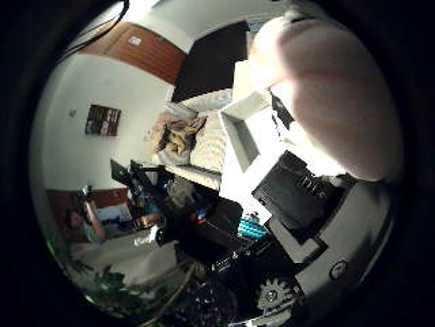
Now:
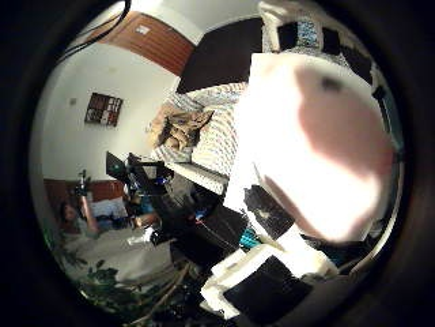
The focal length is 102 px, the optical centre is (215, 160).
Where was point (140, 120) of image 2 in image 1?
[139, 130]
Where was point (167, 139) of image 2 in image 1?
[167, 144]
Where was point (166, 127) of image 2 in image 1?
[165, 133]
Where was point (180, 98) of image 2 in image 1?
[175, 106]
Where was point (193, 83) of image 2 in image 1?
[187, 92]
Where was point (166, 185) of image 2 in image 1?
[167, 189]
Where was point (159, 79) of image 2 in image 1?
[154, 89]
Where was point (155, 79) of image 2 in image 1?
[150, 89]
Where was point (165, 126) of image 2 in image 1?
[164, 132]
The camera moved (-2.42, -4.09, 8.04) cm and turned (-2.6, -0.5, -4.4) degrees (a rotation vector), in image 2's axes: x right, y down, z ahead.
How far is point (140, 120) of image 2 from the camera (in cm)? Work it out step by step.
Same point in image 1: (139, 130)
Lens distortion: too large to triangulate
Depth ≈ 170.5 cm
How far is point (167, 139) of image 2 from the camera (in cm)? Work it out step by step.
Same point in image 1: (167, 144)
Lens distortion: small
With the camera's turn undone = (167, 144) rotated by (2.6, 0.5, 4.4) degrees = (169, 136)
Disparity in y = 136 - 139 = -3 px, too small to triangulate
Depth ≈ 79.7 cm
